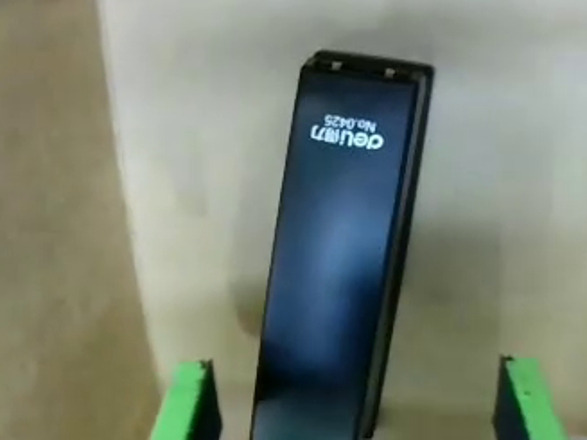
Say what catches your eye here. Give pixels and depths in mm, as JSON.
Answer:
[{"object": "cardboard box", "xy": [18, 232], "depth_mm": 159}, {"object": "stiff black stapler", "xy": [336, 279], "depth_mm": 150}]

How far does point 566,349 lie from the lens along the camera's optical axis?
182 mm

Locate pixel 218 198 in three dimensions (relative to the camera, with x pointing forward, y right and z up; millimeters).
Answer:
(196, -23, 6)

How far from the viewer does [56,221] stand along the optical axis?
173mm

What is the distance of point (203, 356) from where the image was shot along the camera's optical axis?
0.214 m

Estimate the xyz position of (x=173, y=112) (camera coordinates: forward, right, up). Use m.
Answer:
(0.191, -0.036, 0.032)

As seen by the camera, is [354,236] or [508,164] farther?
[508,164]

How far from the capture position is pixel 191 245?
20.3 cm

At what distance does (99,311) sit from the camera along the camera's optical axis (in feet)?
0.631

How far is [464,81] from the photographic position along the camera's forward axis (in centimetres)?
16.8

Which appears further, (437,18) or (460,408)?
(460,408)

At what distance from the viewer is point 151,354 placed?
218mm

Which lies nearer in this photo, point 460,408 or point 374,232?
point 374,232

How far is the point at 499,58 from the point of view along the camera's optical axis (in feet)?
0.535

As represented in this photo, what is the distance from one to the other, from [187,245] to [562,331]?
0.118 metres

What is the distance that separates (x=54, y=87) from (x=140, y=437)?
0.387 feet

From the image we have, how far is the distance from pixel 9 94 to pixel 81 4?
4.1 cm

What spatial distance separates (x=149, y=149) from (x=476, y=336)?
11.4 centimetres
